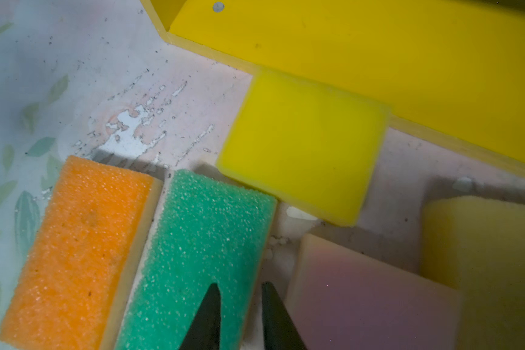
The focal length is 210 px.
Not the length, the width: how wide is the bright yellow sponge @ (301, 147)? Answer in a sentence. I'd put it at 8.6 cm.
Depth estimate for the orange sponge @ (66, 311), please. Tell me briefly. Estimated at 13.0 cm.
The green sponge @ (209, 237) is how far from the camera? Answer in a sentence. The depth is 13.0 cm.
